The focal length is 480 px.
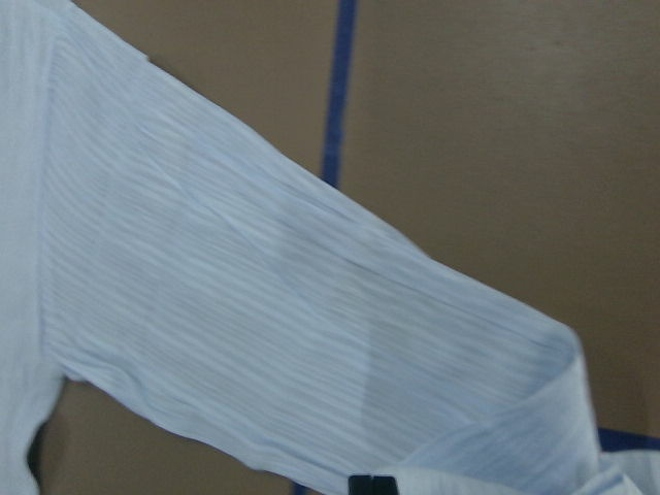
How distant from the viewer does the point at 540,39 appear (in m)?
0.217

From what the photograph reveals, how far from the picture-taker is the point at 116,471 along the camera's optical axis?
0.882 feet

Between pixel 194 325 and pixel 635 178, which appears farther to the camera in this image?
pixel 194 325

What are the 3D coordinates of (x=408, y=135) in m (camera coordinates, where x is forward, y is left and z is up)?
(0.232, -0.038, 0.054)

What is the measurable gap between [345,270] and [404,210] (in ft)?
0.134

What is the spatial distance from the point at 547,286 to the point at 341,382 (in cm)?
10.5

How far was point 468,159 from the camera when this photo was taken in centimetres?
22.4

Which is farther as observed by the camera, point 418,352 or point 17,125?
point 17,125

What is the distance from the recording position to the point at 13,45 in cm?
30.5

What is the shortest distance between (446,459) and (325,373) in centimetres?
6.8

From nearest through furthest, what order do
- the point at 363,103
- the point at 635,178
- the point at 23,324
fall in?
the point at 635,178
the point at 363,103
the point at 23,324

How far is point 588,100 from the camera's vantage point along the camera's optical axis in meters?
0.210

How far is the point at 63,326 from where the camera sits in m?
0.283

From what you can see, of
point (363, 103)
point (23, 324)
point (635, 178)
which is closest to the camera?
point (635, 178)

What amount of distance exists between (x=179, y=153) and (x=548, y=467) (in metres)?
0.234

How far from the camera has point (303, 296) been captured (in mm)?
240

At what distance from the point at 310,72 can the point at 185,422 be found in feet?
0.647

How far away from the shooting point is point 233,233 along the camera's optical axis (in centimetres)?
25.2

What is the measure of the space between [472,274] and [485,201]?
3.4cm

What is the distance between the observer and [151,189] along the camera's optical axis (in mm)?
270

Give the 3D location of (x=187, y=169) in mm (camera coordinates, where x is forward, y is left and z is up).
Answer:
(264, 80, 42)

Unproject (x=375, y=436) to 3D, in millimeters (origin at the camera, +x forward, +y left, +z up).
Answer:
(227, -21, -91)
